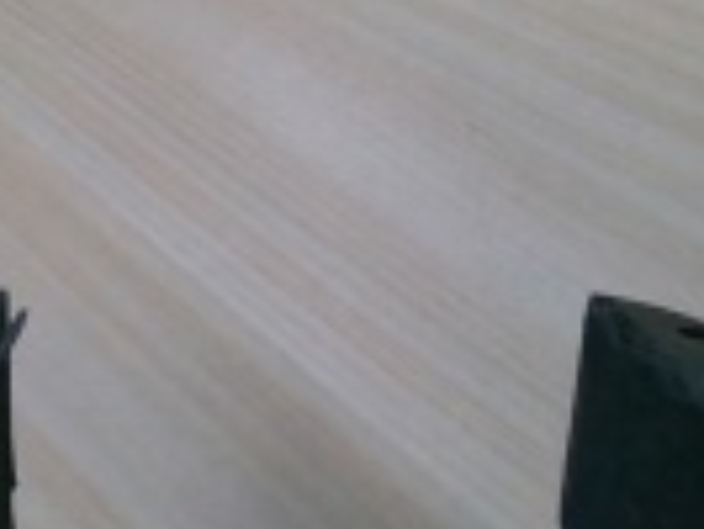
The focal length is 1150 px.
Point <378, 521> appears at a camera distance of 15.1 cm.
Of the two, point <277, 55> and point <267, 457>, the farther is point <277, 55>.
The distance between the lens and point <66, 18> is 20.5 cm.
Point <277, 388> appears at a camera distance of 16.2 cm.
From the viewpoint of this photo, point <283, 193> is 17.9 cm away.
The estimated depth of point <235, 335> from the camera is 16.7 cm.
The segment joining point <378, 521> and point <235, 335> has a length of 3.5 cm.
